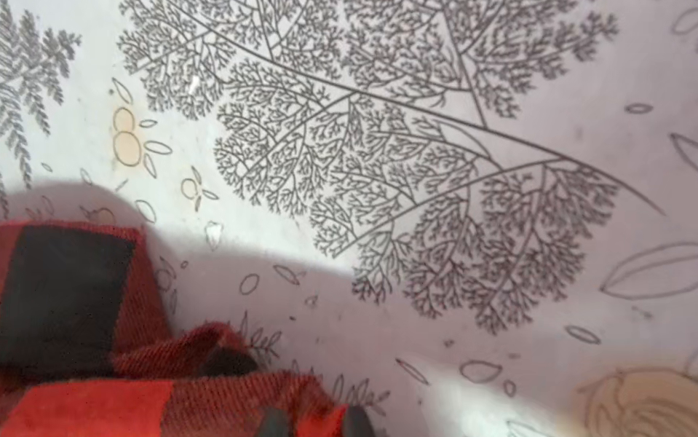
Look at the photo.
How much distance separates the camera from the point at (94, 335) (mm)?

The point at (94, 335) sits about 141 mm away.

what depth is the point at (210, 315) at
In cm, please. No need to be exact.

14 cm from the camera.

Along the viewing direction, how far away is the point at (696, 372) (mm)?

97 mm from the camera.

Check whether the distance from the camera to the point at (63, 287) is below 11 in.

yep

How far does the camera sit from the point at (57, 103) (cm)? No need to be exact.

That's 15 cm.

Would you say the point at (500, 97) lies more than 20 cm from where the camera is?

nope

